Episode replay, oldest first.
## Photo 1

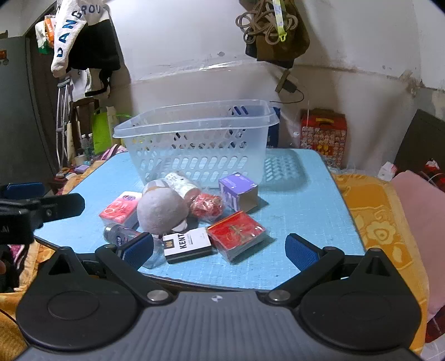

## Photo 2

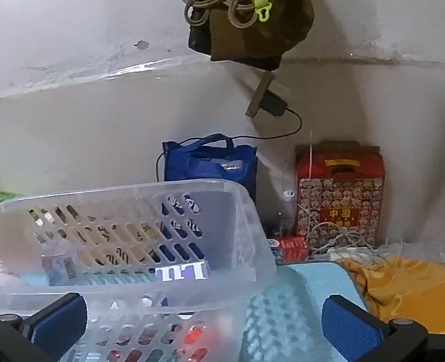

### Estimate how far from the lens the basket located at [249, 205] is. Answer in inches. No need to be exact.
13

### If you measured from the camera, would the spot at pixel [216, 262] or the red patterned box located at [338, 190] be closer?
spot at pixel [216, 262]

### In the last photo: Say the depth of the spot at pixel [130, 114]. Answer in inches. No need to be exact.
41

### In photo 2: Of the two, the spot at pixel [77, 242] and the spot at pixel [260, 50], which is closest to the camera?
spot at pixel [77, 242]

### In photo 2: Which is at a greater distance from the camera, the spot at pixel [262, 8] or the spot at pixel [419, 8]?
spot at pixel [419, 8]

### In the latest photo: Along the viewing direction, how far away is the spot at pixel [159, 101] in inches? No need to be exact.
40

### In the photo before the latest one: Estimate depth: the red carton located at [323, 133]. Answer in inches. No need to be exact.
38

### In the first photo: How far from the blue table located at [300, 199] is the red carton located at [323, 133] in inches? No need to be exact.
33

